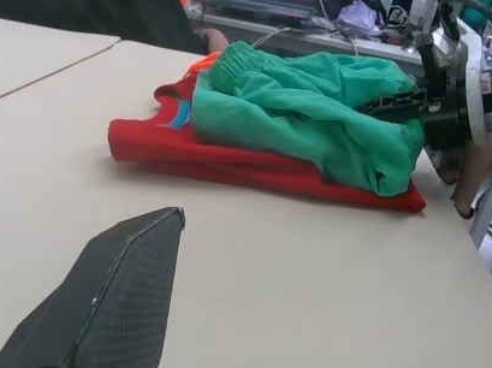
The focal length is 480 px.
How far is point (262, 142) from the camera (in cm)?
34.8
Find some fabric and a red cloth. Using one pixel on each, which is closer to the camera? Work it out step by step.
Fabric: at (261, 101), depth ≈ 36.6 cm
Red cloth: at (165, 147), depth ≈ 32.2 cm
Compare the depths: 32.2 < 36.6
Answer: red cloth
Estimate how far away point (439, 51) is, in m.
0.362
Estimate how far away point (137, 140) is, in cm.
31.9
